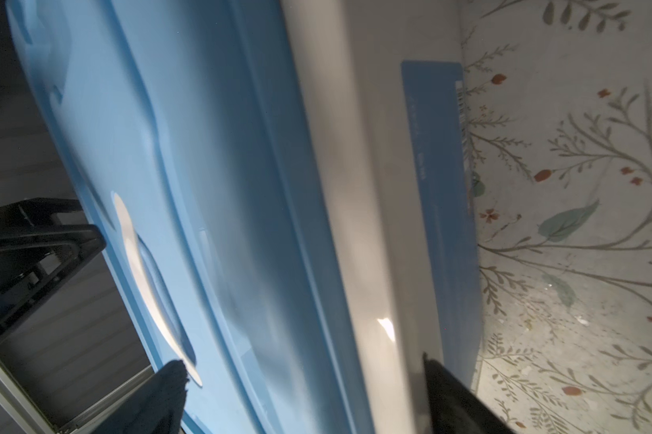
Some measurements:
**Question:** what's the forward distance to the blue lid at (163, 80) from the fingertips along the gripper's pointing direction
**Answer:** 0.007 m

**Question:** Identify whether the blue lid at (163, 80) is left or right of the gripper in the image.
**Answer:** left

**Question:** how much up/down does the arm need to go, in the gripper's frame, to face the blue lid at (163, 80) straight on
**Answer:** up 0.087 m

